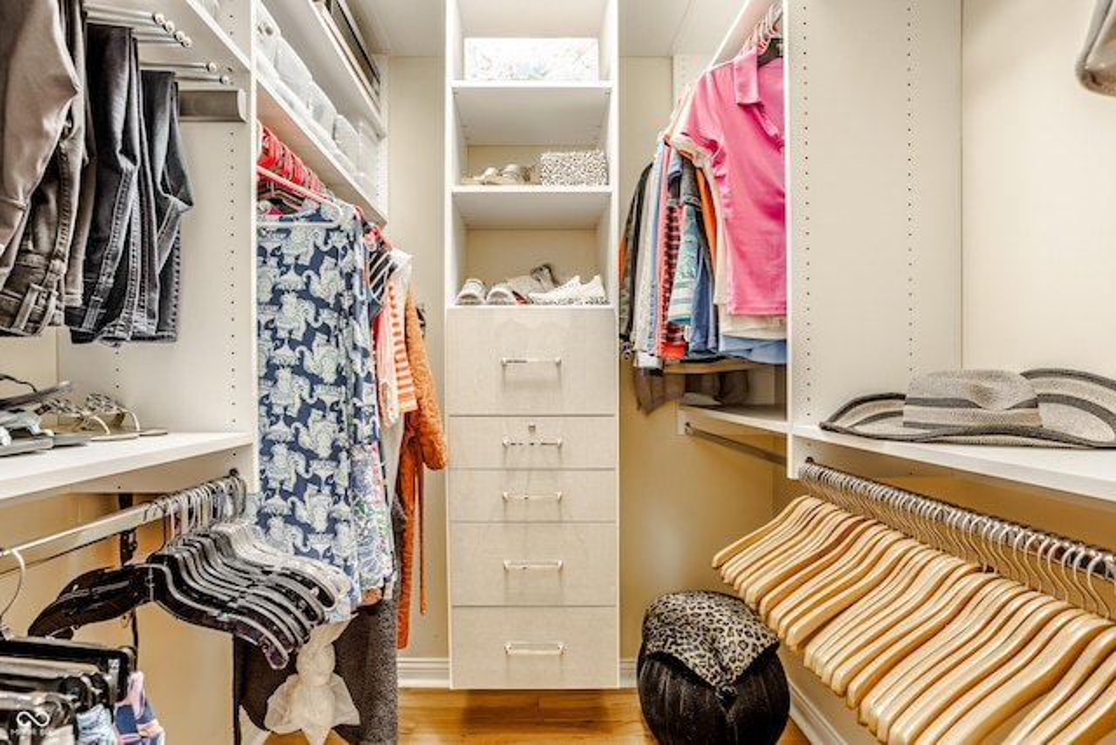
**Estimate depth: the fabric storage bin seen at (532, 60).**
2.96 meters

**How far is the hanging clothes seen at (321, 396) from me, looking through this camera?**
2.01 meters

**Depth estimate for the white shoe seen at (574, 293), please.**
2.88 meters

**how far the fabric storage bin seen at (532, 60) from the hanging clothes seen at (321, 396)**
1.53 meters

